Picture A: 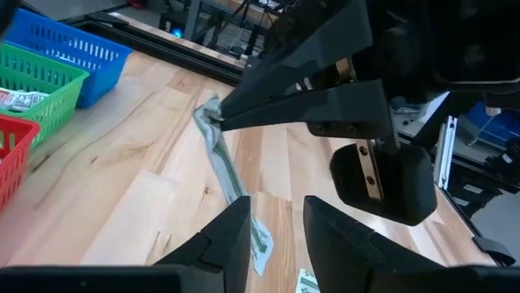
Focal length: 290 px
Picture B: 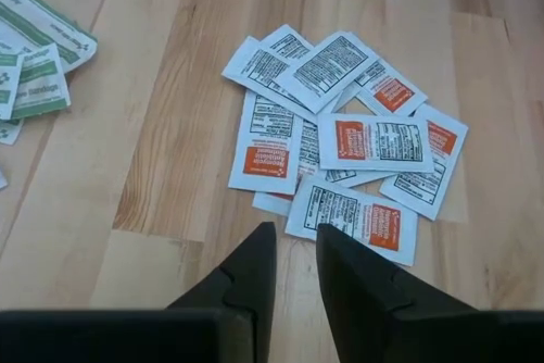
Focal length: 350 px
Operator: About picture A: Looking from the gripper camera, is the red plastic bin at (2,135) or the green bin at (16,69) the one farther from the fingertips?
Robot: The green bin.
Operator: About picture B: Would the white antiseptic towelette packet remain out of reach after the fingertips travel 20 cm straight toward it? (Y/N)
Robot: N.
